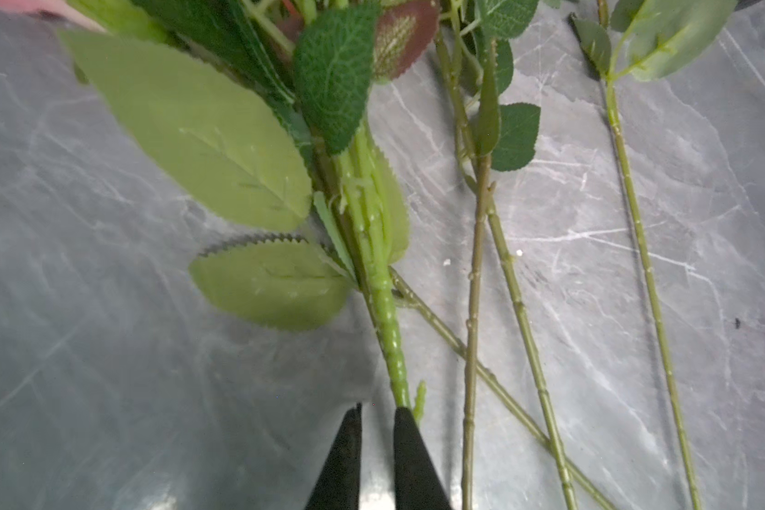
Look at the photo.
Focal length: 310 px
am I lined up on the pale green stem at (414, 302) to within 10 mm
(A) No
(B) Yes
A
Tell me the along-axis distance from the gripper's tips to the pale green stem at (414, 302).
(A) 66 mm
(B) 41 mm
B
